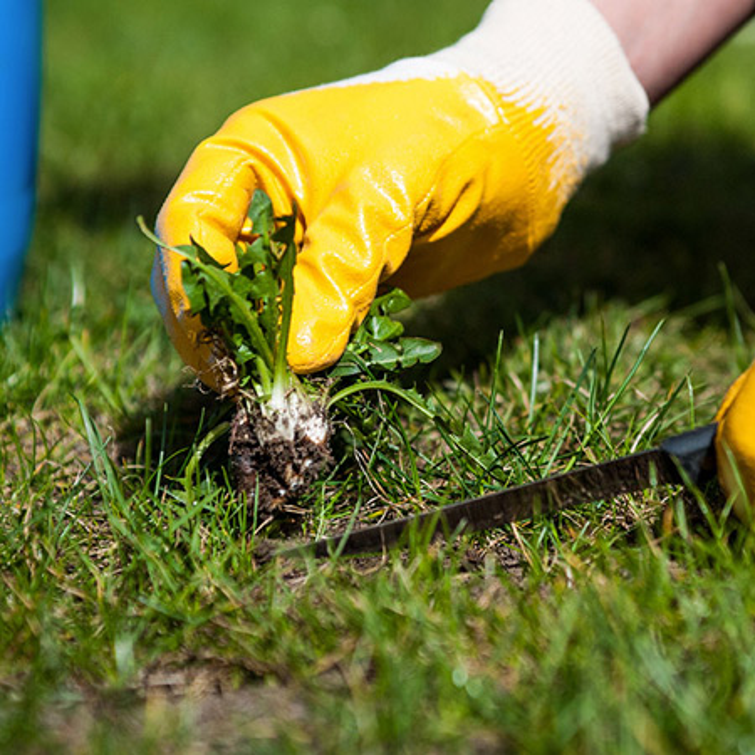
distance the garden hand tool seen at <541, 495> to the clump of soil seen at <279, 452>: 8.9 cm
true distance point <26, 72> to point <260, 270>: 21.9 cm
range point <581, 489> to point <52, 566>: 17.8 cm
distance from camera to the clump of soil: 52.3 cm
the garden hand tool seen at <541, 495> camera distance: 52.8 cm
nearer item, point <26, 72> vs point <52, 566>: point <52, 566>
